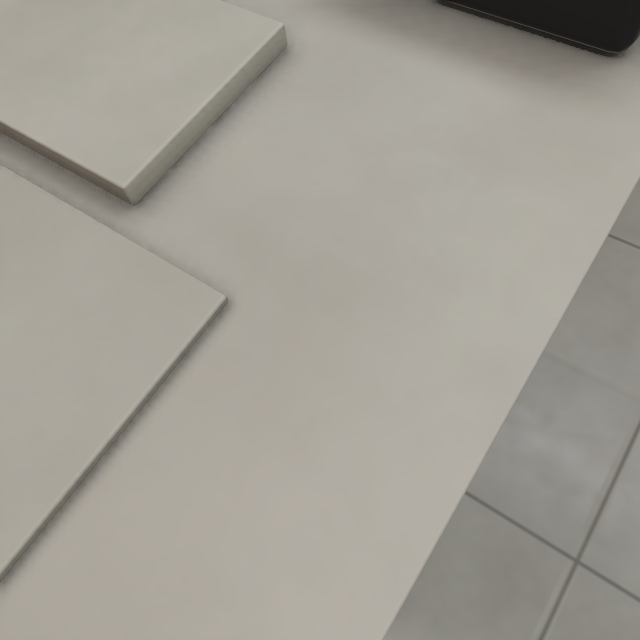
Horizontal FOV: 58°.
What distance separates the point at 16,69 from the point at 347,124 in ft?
0.745

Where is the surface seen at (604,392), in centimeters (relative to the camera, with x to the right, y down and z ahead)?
(49.8, 12.7, 101.4)

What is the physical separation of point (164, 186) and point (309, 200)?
0.091 metres

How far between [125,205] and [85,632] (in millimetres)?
227

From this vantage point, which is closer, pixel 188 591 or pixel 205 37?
pixel 188 591

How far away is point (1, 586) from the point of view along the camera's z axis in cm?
25.5

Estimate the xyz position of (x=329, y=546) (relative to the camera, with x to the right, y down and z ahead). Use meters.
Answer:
(0.004, 0.097, 0.249)

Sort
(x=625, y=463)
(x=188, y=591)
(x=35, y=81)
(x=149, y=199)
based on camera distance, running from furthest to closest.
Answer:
(x=625, y=463) > (x=35, y=81) > (x=149, y=199) > (x=188, y=591)

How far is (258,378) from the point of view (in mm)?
288

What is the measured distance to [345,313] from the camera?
0.983 feet

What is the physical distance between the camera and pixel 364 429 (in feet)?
0.889

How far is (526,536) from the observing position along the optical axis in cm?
92.2

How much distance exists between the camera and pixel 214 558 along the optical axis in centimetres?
25.1

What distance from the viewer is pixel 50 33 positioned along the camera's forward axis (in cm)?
40.2

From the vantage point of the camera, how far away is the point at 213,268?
1.052 feet

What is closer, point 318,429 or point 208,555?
point 208,555

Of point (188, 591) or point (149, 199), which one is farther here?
point (149, 199)

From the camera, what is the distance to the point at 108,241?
0.328 metres

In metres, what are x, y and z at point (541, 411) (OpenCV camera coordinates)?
(0.386, 0.160, 1.010)

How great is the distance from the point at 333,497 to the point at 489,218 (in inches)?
6.73

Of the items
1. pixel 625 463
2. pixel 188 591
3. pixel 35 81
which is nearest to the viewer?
pixel 188 591

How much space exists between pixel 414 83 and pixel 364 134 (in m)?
0.053

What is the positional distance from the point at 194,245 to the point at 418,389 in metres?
0.150
